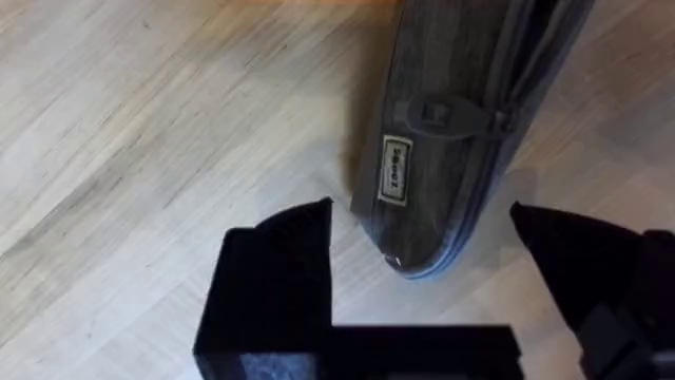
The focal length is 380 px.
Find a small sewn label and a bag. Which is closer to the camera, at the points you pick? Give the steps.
Small sewn label: at (397, 151), depth ≈ 21.4 cm
Bag: at (481, 49), depth ≈ 17.6 cm
Compare the depths: 17.6 < 21.4
Closer: bag
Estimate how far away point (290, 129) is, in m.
0.246
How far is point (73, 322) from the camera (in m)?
0.272
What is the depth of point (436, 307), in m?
0.278
